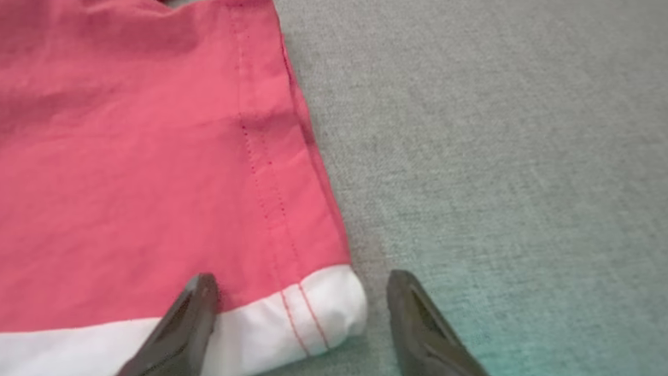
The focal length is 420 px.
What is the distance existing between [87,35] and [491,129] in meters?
0.149

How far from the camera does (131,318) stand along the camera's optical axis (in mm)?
99

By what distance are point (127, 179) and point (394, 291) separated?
0.087 m

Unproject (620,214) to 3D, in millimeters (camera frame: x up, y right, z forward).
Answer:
(-8, 82, 128)

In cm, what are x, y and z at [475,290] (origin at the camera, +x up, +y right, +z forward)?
(-2.6, 3.6, 10.9)

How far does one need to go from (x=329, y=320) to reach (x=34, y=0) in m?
0.159

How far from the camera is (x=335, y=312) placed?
97 millimetres

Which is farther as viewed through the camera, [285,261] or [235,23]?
[235,23]

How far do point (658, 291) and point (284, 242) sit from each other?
0.316ft

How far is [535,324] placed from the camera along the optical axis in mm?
104

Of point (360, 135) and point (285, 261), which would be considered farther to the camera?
point (360, 135)

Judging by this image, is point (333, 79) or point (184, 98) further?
point (333, 79)

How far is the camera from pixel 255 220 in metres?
0.116

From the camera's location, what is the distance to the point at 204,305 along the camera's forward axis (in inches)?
3.62

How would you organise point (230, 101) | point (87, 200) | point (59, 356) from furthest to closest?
1. point (230, 101)
2. point (87, 200)
3. point (59, 356)

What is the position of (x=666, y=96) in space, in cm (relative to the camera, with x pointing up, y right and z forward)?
(3.3, 12.2, 16.9)

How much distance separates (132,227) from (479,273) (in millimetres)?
96

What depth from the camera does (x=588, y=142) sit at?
0.492ft

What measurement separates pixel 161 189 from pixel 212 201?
17 mm

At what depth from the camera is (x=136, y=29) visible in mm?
163

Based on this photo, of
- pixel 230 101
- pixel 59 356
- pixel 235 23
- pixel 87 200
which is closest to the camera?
pixel 59 356

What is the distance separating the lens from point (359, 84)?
0.171 meters

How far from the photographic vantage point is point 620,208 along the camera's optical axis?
0.426 feet
